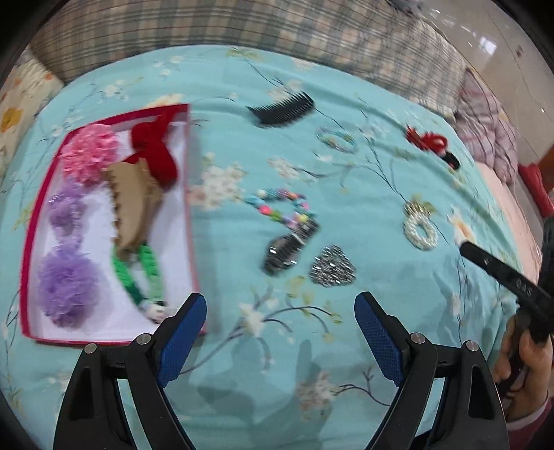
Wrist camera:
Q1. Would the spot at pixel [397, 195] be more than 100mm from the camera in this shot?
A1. yes

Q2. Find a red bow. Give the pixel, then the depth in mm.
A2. [156, 152], 207mm

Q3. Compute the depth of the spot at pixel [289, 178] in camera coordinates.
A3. 264mm

